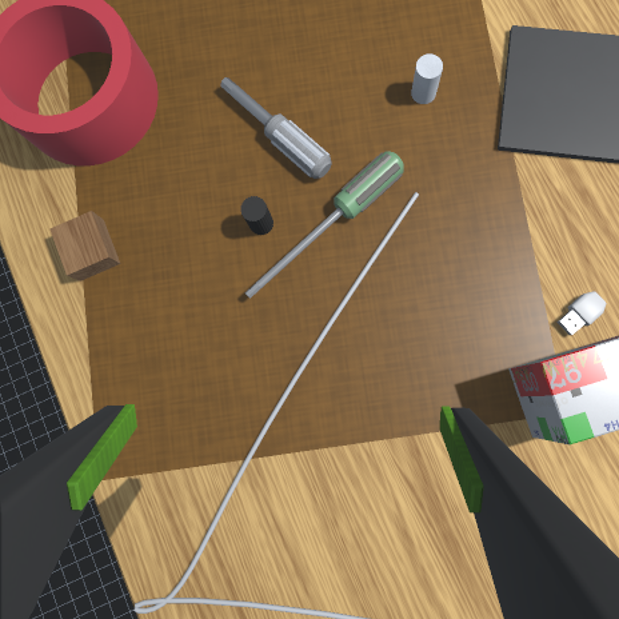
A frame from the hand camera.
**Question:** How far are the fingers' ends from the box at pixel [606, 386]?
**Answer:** 22.5 cm.

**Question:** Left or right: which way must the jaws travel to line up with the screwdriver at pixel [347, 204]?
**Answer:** Right.

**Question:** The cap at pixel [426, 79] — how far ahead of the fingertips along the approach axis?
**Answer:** 27.4 cm.

